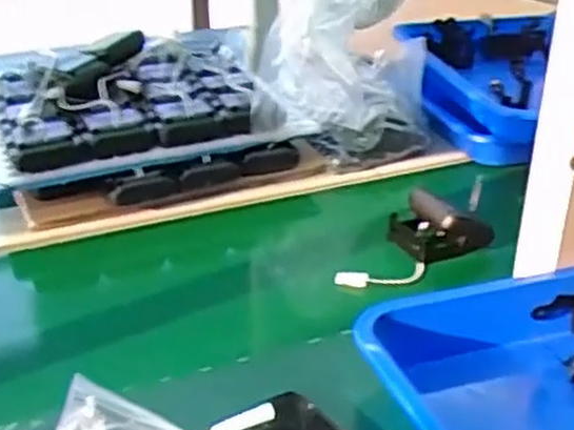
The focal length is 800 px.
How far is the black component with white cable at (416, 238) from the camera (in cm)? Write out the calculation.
Endpoints: (431, 192), (344, 286)
Actual span ~ 11.8 cm
Span in the image = sqrt((431 - 344)**2 + (286 - 192)**2) = 128 px
Distance from the camera = focal length * actual span / span in the image = 800 * 11.8 / 128 = 73.8 cm
